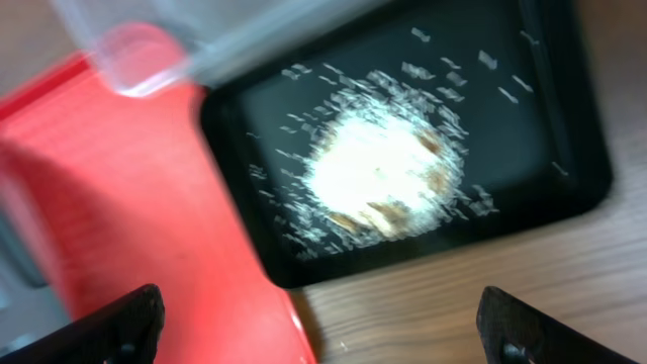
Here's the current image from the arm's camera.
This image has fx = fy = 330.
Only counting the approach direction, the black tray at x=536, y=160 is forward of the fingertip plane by 6.5 inches.
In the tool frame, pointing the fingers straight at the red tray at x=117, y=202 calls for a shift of 8.8 inches to the left and 3.8 inches down.
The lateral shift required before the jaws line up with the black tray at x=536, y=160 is 6.5 inches to the right.
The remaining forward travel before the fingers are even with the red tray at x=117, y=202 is 9.5 inches.
